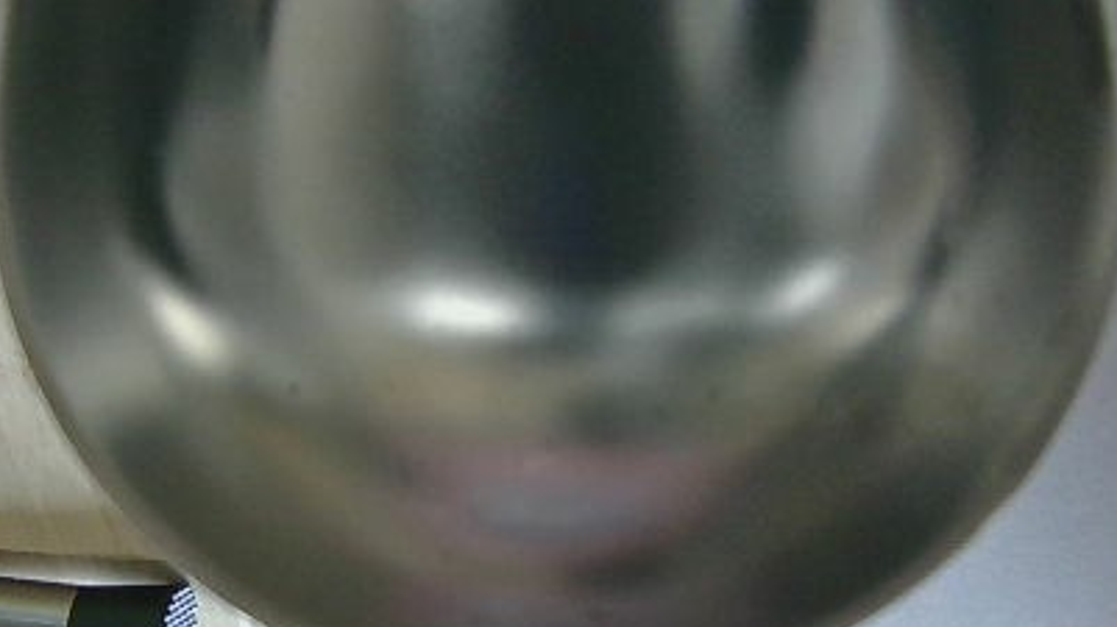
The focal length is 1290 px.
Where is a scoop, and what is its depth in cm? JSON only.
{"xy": [558, 160], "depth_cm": 9.1}
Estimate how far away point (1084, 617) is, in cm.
40.6
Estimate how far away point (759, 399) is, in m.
0.091
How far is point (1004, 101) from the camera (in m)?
0.101
